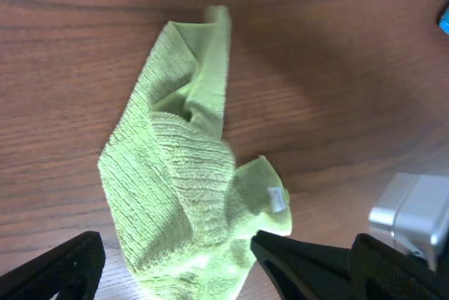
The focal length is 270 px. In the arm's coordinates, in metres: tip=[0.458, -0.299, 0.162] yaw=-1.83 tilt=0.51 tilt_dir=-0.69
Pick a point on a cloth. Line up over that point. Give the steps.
Cloth: pixel (189, 203)
Where the gripper would land: (188, 194)
Error right in the image ~ 0.001 m
Error up in the image ~ -0.007 m
Image right, in the arm's axes = (cos(yaw), sin(yaw)) = (cos(-1.83), sin(-1.83)) = (-0.256, -0.967)
Image up, in the arm's axes = (-sin(yaw), cos(yaw)) = (0.967, -0.256)
Move = error right * image right + error up * image up = 0.001 * (-0.256, -0.967) + (-0.007) * (0.967, -0.256) = (-0.007, 0.001) m
New position = tip + move = (0.458, -0.299) + (-0.007, 0.001) = (0.451, -0.298) m
Distance to move = sqrt((-0.007)**2 + 0.001**2) = 0.007 m
Already lined up (within 0.02 m)? 0.007 < 0.02, so yes
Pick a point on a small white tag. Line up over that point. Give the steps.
Small white tag: pixel (278, 204)
Where the gripper would land: (188, 194)
Error right in the image ~ 0.086 m
Error up in the image ~ -0.016 m
Image right, in the arm's axes = (cos(yaw), sin(yaw)) = (cos(-1.83), sin(-1.83)) = (-0.256, -0.967)
Image up, in the arm's axes = (-sin(yaw), cos(yaw)) = (0.967, -0.256)
Move = error right * image right + error up * image up = 0.086 * (-0.256, -0.967) + (-0.016) * (0.967, -0.256) = (-0.037, -0.079) m
New position = tip + move = (0.458, -0.299) + (-0.037, -0.079) = (0.421, -0.378) m
Distance to move = sqrt((-0.037)**2 + (-0.079)**2) = 0.087 m
Already lined up (within 0.02 m)? 0.087 >= 0.02, so no
